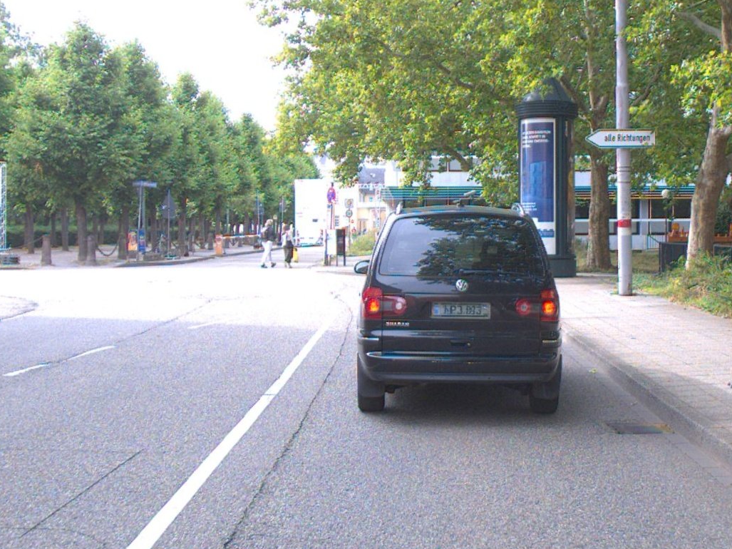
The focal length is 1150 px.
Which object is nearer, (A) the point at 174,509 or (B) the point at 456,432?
(A) the point at 174,509

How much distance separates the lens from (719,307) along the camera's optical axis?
17.8 meters

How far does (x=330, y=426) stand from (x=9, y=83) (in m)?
51.0

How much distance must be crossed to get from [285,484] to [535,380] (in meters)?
2.51

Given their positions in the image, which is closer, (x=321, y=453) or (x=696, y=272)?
(x=321, y=453)

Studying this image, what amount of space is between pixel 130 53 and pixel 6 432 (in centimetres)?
4920

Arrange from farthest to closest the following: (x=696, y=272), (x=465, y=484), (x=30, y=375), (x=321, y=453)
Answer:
(x=696, y=272) → (x=30, y=375) → (x=321, y=453) → (x=465, y=484)

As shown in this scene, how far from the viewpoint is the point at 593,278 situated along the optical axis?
94.0ft

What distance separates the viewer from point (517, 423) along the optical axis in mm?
9344

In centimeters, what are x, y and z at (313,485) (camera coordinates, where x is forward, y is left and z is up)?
(720, 32, -124)

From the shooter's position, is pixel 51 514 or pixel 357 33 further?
pixel 357 33

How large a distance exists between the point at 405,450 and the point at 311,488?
1.23 meters

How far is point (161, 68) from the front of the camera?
6365cm

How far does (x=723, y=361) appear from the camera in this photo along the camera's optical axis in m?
12.0

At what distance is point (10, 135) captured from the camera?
57331 mm

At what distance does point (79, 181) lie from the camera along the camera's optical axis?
1935 inches

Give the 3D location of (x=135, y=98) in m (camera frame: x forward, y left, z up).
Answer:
(56.59, 11.08, 8.16)

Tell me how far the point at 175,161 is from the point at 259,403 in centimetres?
5307

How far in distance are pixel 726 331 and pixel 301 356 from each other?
18.6 feet

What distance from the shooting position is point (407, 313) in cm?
900

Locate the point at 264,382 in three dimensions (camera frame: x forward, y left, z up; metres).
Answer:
(11.77, 1.02, -1.03)

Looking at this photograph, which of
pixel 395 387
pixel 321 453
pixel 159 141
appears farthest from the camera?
pixel 159 141

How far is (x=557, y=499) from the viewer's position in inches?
267
